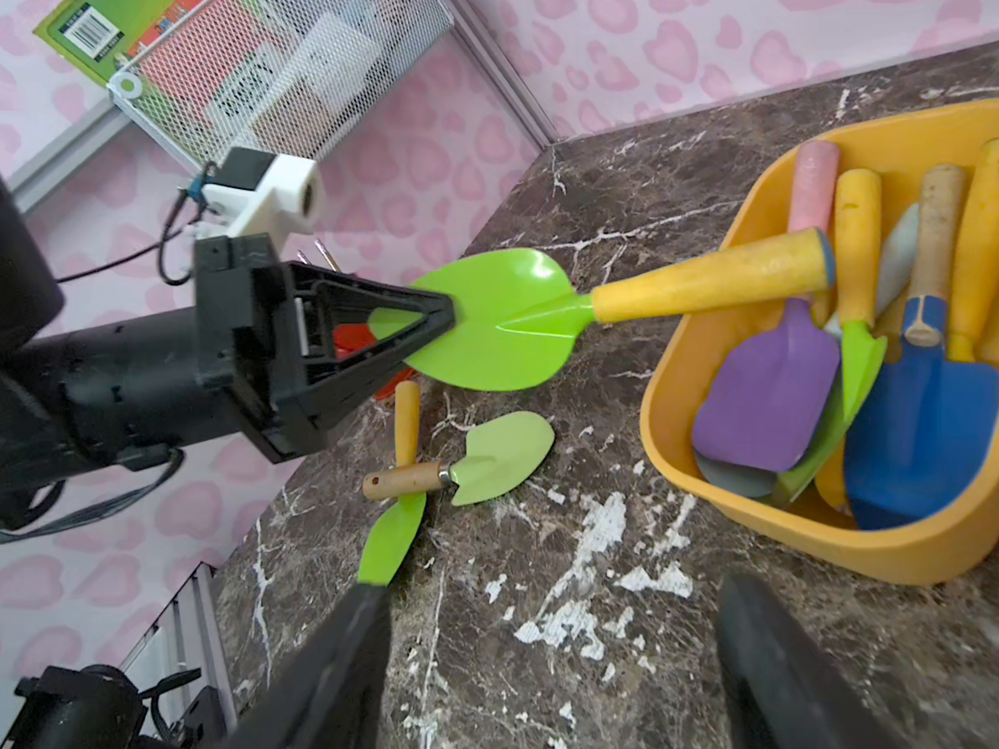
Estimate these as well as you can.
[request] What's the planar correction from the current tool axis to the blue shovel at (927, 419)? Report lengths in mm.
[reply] 177 mm right, 78 mm down
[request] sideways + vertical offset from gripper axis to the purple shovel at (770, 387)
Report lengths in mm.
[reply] 126 mm right, 98 mm down
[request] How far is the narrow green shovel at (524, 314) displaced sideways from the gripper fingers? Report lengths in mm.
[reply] 11 mm left
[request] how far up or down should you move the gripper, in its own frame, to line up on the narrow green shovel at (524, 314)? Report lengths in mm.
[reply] 47 mm down
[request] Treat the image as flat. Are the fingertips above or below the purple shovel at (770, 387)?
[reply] below
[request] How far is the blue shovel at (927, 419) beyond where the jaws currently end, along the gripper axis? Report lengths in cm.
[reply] 14.9 cm
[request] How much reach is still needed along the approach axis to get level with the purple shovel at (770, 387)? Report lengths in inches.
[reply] 7.9 in
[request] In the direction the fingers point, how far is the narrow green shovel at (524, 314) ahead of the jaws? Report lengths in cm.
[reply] 18.5 cm
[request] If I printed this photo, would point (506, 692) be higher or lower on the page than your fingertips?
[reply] lower
